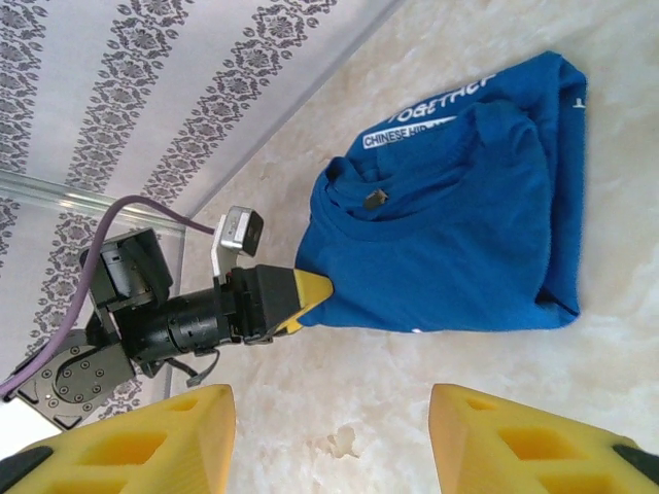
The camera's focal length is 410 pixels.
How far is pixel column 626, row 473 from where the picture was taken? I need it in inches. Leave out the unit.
2.2
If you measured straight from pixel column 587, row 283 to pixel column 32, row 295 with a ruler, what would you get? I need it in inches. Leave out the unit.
34.3
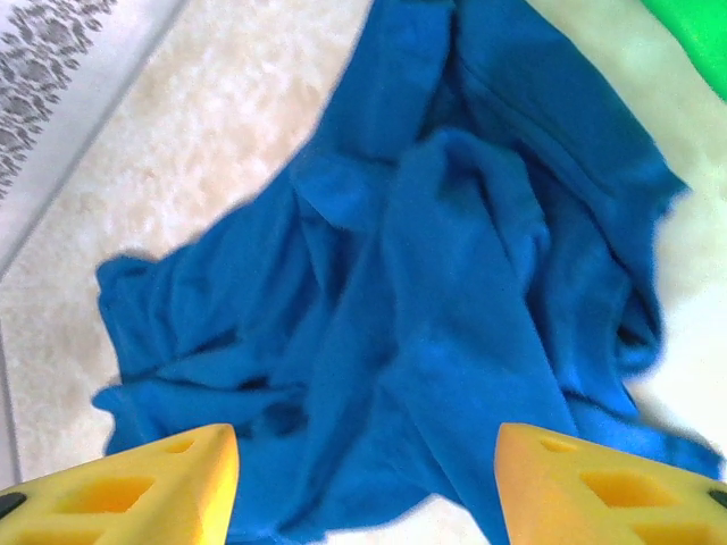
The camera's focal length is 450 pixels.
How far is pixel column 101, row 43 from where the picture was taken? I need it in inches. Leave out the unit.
19.5
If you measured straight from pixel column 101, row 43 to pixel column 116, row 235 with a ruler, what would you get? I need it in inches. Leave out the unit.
8.4
